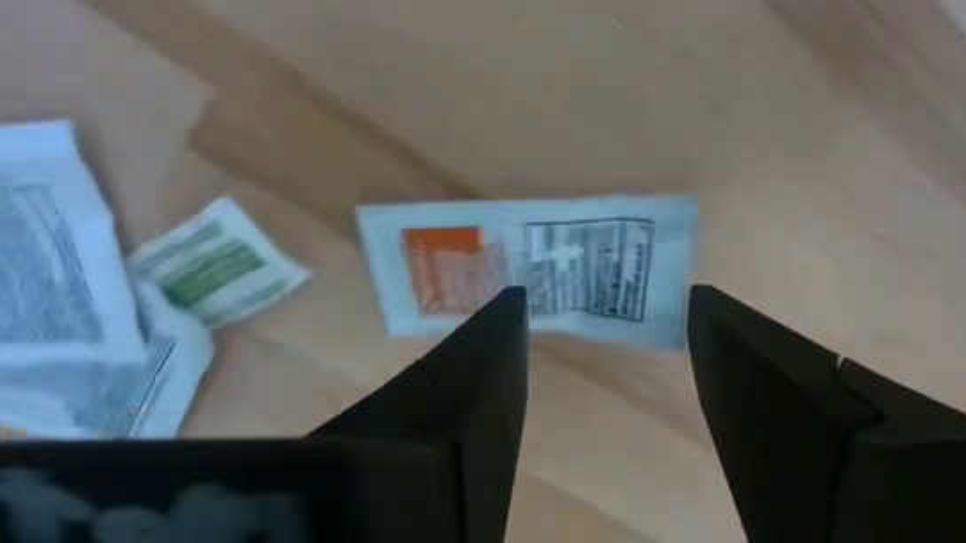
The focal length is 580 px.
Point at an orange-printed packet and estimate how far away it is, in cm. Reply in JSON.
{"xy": [527, 265], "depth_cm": 11.6}
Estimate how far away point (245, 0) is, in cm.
9.4
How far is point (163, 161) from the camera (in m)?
0.105
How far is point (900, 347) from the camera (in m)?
0.129
